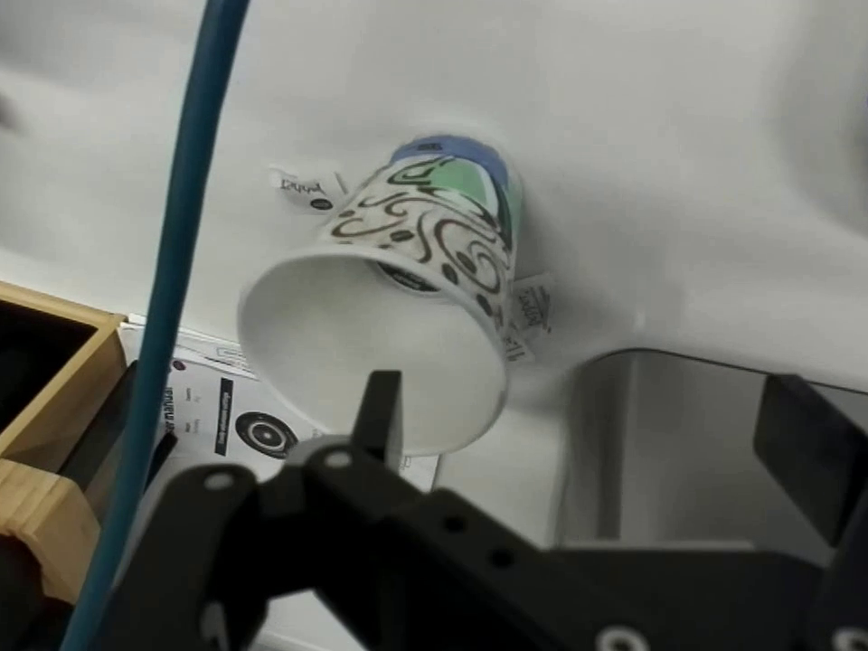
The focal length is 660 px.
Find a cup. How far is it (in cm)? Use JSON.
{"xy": [382, 299], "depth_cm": 25.4}
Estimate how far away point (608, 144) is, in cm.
26.1
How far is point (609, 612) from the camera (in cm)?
7.3
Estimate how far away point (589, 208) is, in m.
0.281
